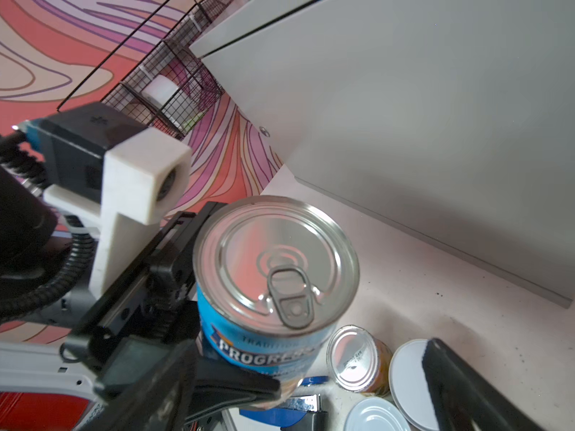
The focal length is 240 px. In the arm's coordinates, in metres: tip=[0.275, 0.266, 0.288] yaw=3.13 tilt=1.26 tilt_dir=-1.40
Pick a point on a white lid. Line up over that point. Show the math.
White lid: at (406, 373)
Going straight down, the gripper lands at: (418, 409)
Gap right in the image ≈ -0.003 m
Gap up in the image ≈ 0.029 m
Image right, in the arm's axes = (cos(yaw), sin(yaw)) = (cos(3.13), sin(3.13)) = (-1.000, 0.012)
Image up, in the arm's axes = (-sin(yaw), cos(yaw)) = (-0.012, -1.000)
Move = gap right × image right + gap up × image up = -0.003 × (-1.000, 0.012) + 0.029 × (-0.012, -1.000) = (0.003, -0.029) m
New position = tip + move = (0.275, 0.266) + (0.003, -0.029) = (0.278, 0.237) m
Distance to move = √(0.003² + (-0.029)²) = 0.029 m
Lined up before moving (within 0.02 m)? 0.029 ≥ 0.02, so no
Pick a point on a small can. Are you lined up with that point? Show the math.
Small can: at (277, 268)
Going straight down, the gripper lands at: (418, 409)
Gap right in the image ≈ -0.012 m
Gap up in the image ≈ 0.036 m
Image right, in the arm's axes = (cos(yaw), sin(yaw)) = (cos(3.13), sin(3.13)) = (-1.000, 0.012)
Image up, in the arm's axes = (-sin(yaw), cos(yaw)) = (-0.012, -1.000)
Move = gap right × image right + gap up × image up = -0.012 × (-1.000, 0.012) + 0.036 × (-0.012, -1.000) = (0.012, -0.036) m
New position = tip + move = (0.275, 0.266) + (0.012, -0.036) = (0.287, 0.230) m
Distance to move = √(0.012² + (-0.036)²) = 0.038 m
Lined up (within 0.02 m)? 0.038 ≥ 0.02, so no
